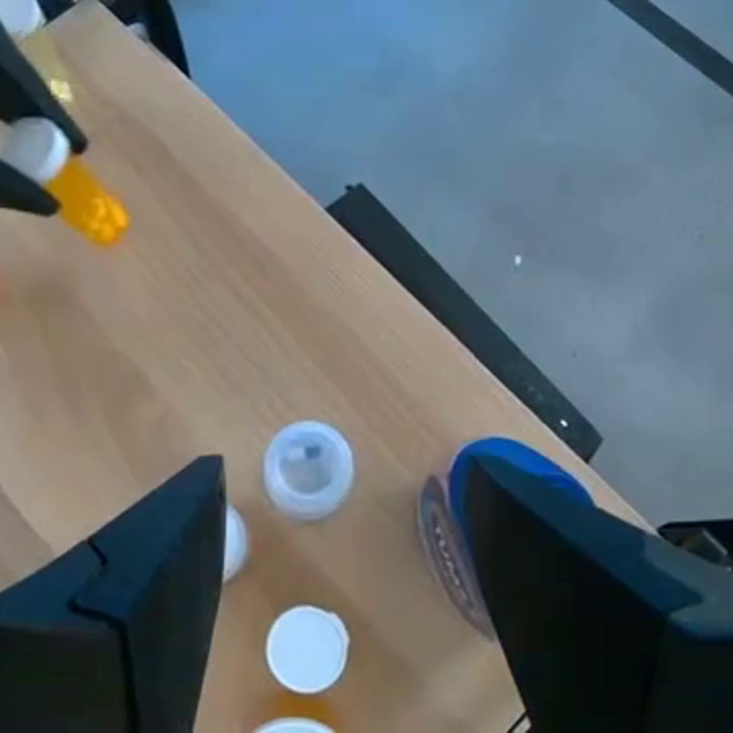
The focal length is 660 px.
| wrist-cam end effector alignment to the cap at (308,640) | Left by 0.01 metres and down by 0.10 metres |
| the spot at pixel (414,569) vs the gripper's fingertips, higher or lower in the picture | Lower |
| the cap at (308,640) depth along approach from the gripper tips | 0.07 metres |
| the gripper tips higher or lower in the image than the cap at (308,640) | Higher |
